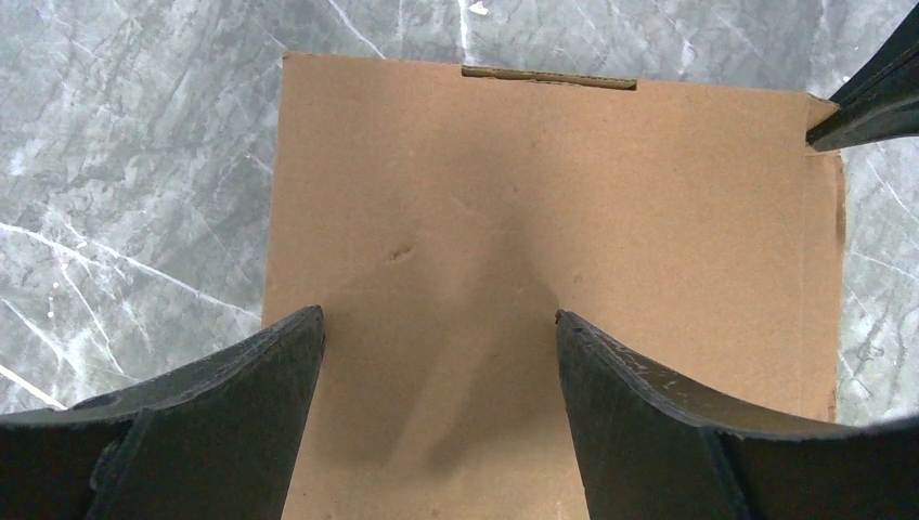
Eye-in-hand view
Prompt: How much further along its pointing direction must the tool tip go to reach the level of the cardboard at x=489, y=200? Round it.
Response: Approx. 0.03 m.

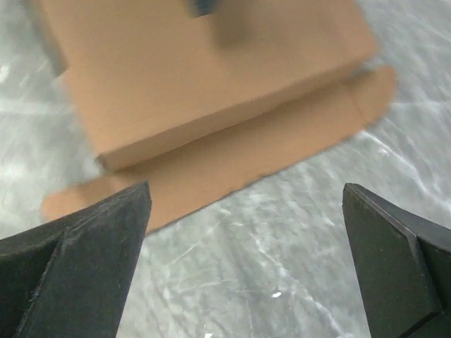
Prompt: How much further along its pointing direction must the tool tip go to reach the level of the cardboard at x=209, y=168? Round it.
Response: Approx. 0.10 m.

